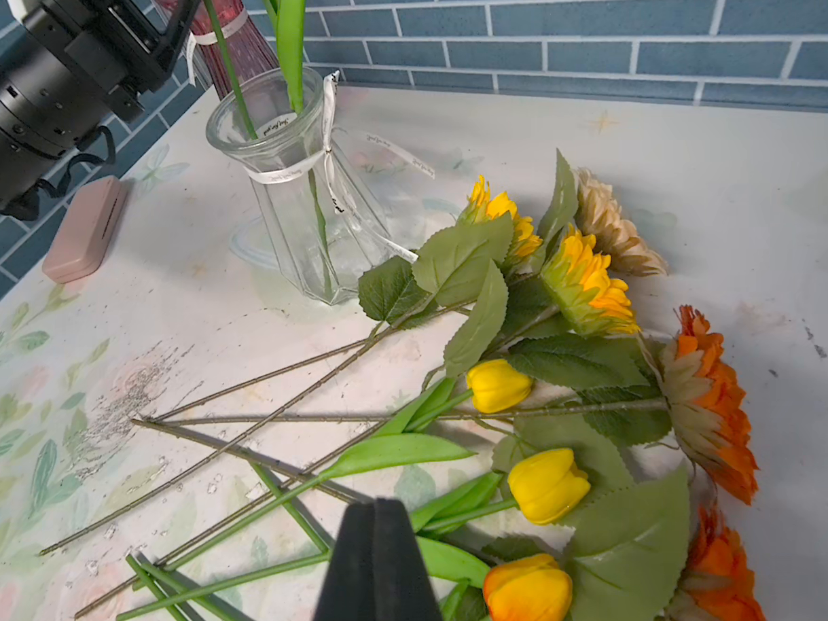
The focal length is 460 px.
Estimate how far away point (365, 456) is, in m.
0.33
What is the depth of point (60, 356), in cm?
52.0
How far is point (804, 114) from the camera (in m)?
0.41
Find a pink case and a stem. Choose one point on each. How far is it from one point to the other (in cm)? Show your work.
Pink case: pixel (79, 250), depth ≈ 58.4 cm
Stem: pixel (160, 604), depth ≈ 32.5 cm
Difference in the image plane ≈ 32.4 cm
Depth difference = 58.4 − 32.5 = 25.9 cm
Straight-line distance = √(difference in the image plane² + depth difference²) = √(32.4² + 25.9²) = 41.5 cm
